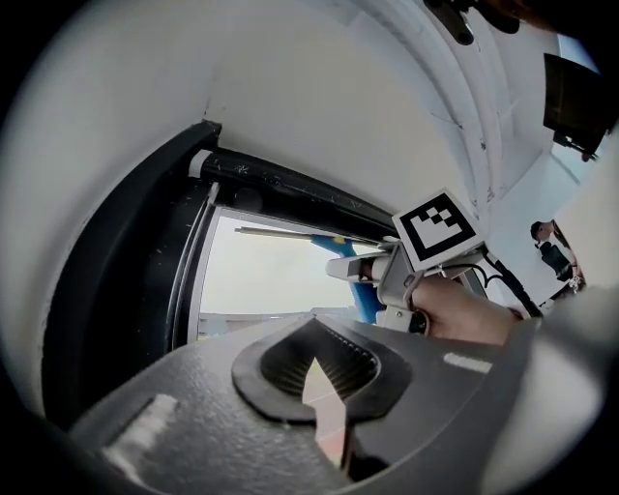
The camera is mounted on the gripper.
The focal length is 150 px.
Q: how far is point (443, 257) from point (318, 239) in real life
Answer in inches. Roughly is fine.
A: 7 inches
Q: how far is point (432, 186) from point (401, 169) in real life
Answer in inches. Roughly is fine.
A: 7 inches
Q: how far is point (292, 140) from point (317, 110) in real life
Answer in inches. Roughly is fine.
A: 3 inches
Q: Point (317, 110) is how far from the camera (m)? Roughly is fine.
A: 0.20 metres
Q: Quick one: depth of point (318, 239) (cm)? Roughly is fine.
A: 24 centimetres
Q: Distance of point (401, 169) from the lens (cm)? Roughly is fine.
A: 33 centimetres
